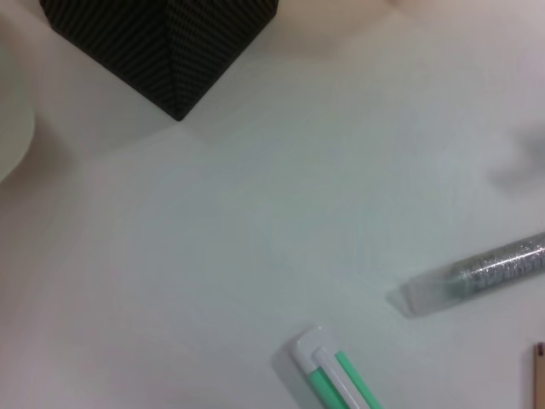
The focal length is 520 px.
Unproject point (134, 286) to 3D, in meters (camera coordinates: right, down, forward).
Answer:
(-0.051, 0.031, 0.201)

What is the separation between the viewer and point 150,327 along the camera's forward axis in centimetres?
19.7

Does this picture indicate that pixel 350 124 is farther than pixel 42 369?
Yes

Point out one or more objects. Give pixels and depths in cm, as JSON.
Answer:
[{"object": "green knife", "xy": [334, 378], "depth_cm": 19.7}]

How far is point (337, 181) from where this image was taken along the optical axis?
0.223 m

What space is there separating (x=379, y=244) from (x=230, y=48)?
0.103 metres

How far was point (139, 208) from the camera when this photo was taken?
0.690 ft

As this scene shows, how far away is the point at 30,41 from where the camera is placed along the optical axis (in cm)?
22.7

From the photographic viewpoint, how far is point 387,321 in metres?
0.207

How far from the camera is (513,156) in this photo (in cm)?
23.6

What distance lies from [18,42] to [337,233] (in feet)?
0.524

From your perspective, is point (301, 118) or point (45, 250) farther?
point (301, 118)

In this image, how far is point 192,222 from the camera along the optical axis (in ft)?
0.692

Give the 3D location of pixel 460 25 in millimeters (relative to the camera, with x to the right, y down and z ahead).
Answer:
(94, -88, 255)

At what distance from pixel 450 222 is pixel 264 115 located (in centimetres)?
9.2

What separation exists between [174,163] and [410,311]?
114 millimetres

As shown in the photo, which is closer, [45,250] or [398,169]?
[45,250]

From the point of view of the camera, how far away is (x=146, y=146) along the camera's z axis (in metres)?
0.218
